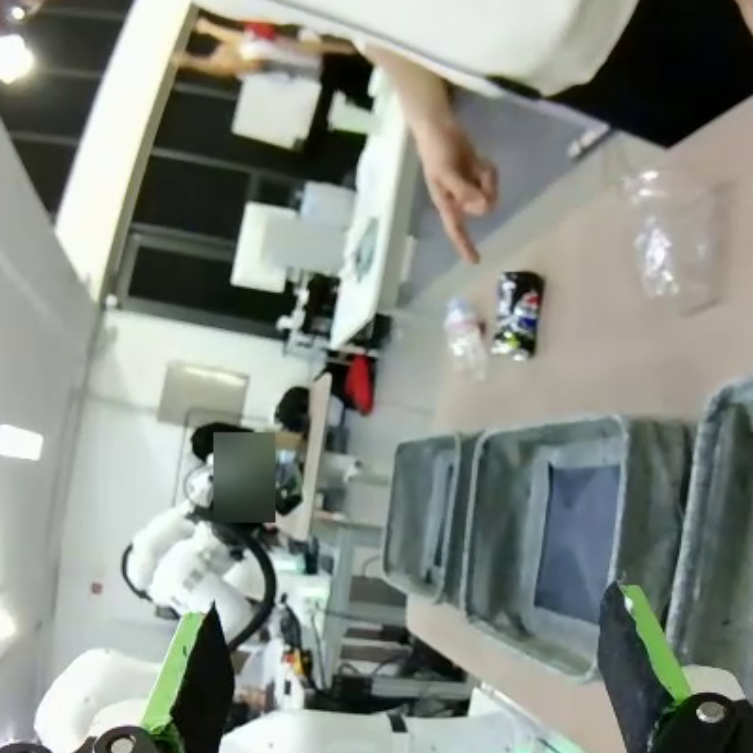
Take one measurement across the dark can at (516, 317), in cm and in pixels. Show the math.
Real size ≈ 11.2 cm
Endpoints: (512, 357), (522, 272)
Size in pixels = √((522 - 512)² + (357 - 272)²) = 86 px
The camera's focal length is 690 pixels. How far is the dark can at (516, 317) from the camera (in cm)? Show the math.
Depth = focal length · real size / size in pixels = 690 · 11.2 / 86 = 89.9 cm
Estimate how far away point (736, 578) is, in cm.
43.2
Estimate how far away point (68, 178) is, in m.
5.48
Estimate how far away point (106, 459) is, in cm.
516.2
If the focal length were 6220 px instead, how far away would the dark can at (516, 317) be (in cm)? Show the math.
Depth = focal length · real size / size in pixels = 6220 · 11.2 / 86 = 810.0 cm
